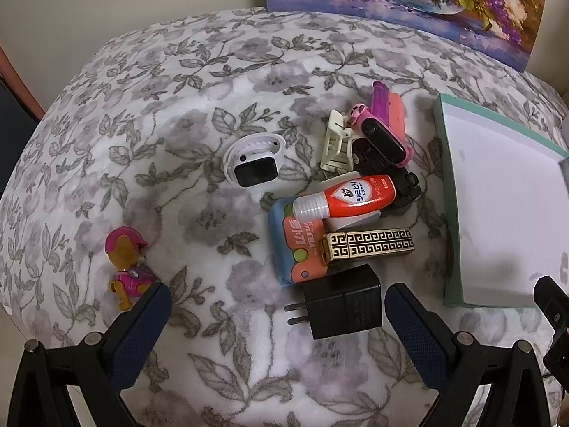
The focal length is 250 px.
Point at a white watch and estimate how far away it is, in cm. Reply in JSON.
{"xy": [253, 160], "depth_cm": 20.6}
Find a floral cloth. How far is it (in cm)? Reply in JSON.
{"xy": [130, 145], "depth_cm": 27.2}
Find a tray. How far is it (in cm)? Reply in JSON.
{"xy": [486, 203], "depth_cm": 19.4}
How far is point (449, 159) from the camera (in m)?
0.19
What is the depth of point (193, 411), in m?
0.15
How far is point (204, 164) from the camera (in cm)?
24.7
